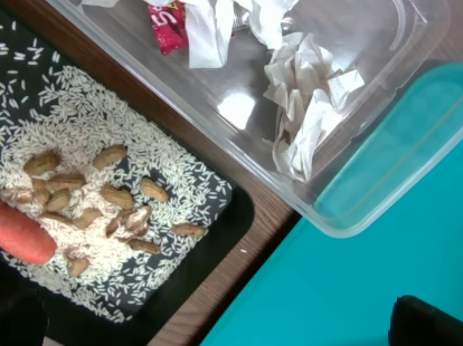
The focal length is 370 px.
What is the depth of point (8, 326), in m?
0.079
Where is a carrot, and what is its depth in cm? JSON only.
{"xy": [12, 230], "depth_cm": 26.9}
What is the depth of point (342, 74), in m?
0.219
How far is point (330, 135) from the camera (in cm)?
29.7
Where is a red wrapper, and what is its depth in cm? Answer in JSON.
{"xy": [167, 16], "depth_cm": 22.5}
